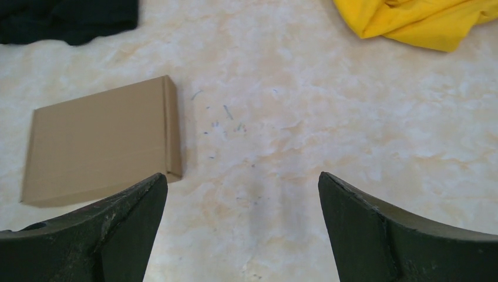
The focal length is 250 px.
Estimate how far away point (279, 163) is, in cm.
29.5
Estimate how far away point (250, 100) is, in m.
0.327
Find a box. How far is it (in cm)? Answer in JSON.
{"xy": [104, 141], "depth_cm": 31.1}
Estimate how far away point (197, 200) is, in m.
0.300
